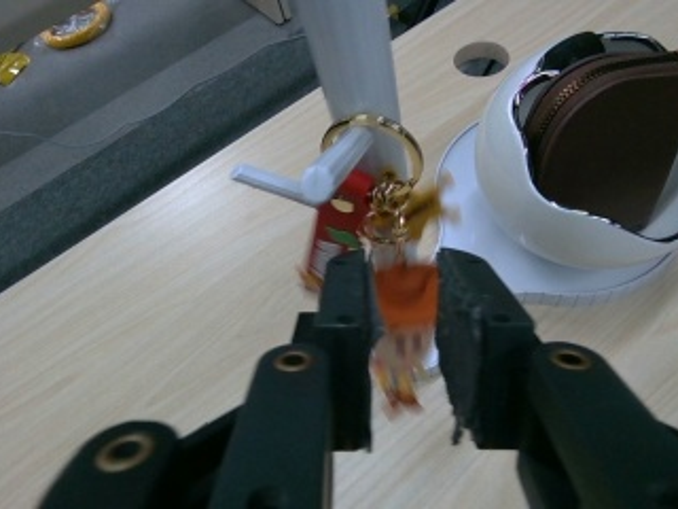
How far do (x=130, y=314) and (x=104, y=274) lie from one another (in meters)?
0.049

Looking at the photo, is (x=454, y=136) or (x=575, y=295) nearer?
(x=575, y=295)

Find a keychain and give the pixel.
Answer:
(405, 304)

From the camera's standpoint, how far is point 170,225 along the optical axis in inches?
15.33

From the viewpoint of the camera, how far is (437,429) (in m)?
0.264

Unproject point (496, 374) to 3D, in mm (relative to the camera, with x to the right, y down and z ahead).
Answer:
(27, 20, 76)

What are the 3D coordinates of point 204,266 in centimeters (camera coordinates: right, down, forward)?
(-10.3, 0.9, 36.0)

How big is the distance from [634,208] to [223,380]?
275 mm

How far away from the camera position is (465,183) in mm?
331

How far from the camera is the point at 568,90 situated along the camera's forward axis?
0.699ft

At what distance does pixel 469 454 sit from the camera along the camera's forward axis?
0.832ft

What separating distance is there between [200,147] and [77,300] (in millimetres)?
1207

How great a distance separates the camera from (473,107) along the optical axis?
39.0 cm

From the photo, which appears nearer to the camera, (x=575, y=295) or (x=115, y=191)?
(x=575, y=295)

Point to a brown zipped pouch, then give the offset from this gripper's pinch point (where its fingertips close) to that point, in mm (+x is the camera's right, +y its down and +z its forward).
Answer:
(611, 128), offset (117, -69, 104)

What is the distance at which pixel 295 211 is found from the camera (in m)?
0.370

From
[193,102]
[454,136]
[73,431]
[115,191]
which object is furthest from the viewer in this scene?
[193,102]

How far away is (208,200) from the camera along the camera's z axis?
395 millimetres

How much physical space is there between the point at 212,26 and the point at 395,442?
1958 millimetres
